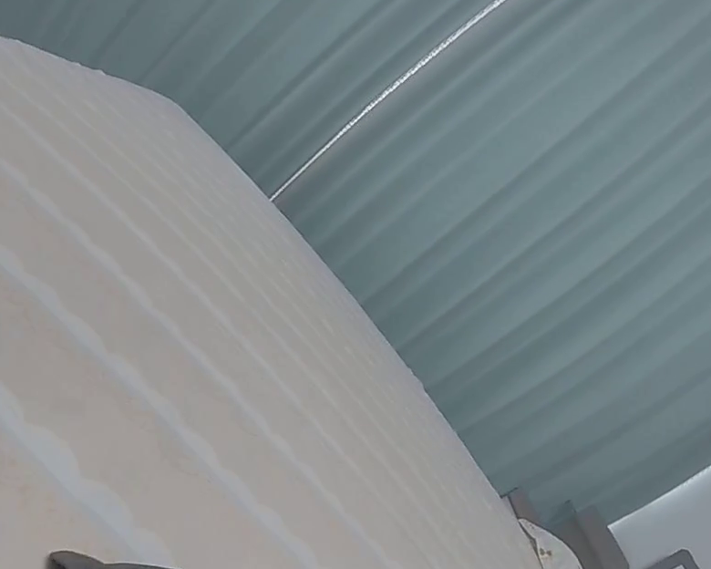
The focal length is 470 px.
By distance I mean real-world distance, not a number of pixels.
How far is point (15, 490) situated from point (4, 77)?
0.434 m

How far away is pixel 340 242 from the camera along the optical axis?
148.9 centimetres

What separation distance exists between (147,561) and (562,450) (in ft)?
5.866

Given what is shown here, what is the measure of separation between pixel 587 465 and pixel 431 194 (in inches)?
43.28

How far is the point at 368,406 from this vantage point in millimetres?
586

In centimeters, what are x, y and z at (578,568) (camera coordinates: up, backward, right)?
(-71.8, -118.0, 68.1)

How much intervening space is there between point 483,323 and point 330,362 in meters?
1.072

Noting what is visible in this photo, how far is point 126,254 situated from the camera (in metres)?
0.307

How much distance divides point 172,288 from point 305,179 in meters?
1.162

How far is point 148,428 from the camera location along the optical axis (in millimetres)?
196

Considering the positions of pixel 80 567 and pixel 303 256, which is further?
pixel 303 256

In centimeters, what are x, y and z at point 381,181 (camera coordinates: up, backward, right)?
(29.9, -146.2, 8.0)

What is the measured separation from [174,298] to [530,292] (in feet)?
4.535

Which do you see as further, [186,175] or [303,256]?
[303,256]

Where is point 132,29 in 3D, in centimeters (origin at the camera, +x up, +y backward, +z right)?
(83.0, -134.5, -60.7)

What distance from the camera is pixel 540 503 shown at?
1705 mm

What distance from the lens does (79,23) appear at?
132.8 cm

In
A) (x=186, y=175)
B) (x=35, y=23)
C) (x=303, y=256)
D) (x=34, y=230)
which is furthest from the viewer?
(x=35, y=23)

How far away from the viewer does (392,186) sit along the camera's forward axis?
1.465m

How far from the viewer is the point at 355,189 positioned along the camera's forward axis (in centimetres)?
146.2

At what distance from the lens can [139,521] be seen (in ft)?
0.495

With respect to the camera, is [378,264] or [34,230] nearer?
[34,230]

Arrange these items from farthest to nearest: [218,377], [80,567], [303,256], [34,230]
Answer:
[303,256] → [218,377] → [34,230] → [80,567]
